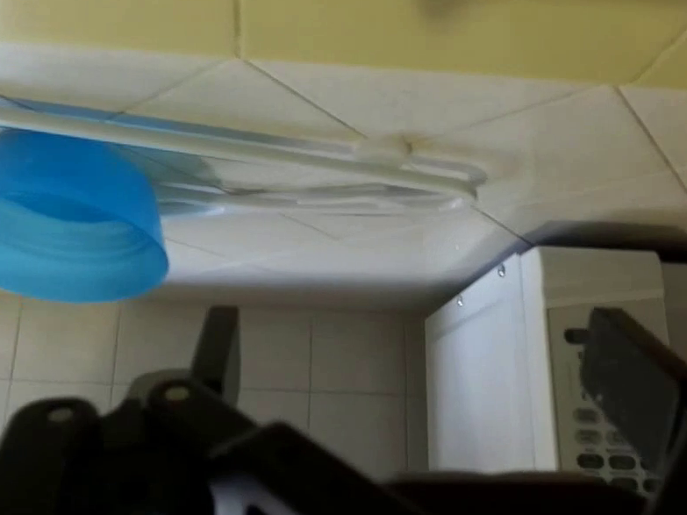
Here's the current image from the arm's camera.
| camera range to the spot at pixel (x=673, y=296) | 17.8 in |
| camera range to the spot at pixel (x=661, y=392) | 5.3 in |
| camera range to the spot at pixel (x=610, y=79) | 10.3 in |
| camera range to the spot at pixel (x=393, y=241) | 18.4 in |
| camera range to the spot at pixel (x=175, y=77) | 10.1 in |
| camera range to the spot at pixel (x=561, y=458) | 16.2 in |
